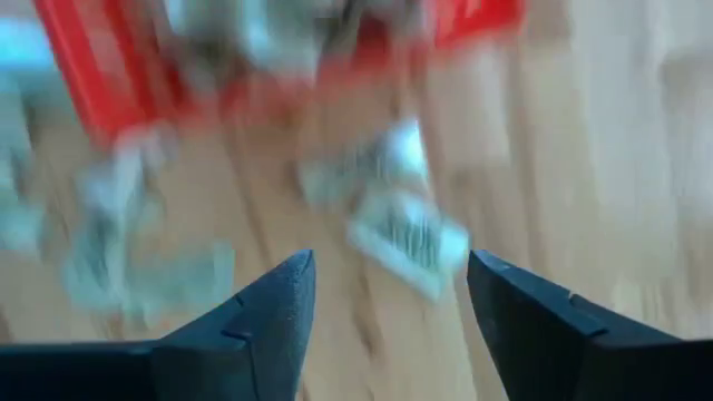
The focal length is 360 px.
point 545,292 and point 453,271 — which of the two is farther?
point 453,271

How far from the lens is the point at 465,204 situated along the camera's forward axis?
0.612 ft

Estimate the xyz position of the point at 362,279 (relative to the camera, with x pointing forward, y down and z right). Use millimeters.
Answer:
(186, 40, 0)

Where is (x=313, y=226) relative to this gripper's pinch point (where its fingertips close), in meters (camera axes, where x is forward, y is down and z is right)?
(0.072, -0.006, -0.035)

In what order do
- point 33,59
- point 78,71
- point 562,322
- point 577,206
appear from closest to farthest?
point 562,322 → point 78,71 → point 33,59 → point 577,206

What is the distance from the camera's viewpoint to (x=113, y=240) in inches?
6.76

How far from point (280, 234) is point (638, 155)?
194 millimetres

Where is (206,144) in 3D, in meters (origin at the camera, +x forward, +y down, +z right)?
(0.173, -0.027, -0.075)

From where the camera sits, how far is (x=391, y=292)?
0.188 m

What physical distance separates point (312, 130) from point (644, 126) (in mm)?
175

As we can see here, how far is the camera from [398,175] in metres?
0.178

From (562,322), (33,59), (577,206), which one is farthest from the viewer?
(577,206)

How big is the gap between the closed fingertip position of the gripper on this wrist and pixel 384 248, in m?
0.075

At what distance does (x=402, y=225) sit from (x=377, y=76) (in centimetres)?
7.5

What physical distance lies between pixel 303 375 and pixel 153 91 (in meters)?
0.154

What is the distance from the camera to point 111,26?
0.136 m

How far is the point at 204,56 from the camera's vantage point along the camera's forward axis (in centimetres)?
16.7

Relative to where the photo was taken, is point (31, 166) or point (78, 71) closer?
point (78, 71)

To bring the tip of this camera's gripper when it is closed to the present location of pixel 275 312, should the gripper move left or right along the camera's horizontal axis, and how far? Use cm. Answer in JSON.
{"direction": "left", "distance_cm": 2.8}

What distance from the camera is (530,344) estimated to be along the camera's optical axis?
0.074 m

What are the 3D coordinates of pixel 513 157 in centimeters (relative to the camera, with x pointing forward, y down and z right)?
(18.6, -2.3, 7.7)

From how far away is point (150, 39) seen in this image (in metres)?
0.160

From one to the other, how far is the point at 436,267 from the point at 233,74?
0.139 metres

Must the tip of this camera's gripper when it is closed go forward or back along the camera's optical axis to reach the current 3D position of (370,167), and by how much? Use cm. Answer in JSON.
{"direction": "forward", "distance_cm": 6.8}

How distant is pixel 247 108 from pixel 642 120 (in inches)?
8.03

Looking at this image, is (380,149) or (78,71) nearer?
(78,71)

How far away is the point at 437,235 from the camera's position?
187mm
